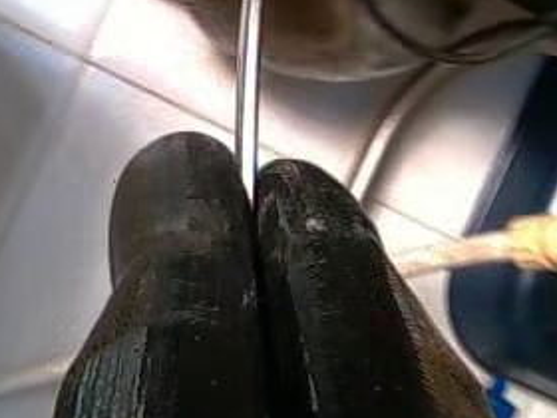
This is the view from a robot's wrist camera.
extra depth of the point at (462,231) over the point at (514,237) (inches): 8.2
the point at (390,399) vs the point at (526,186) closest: point at (390,399)
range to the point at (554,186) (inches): 20.1
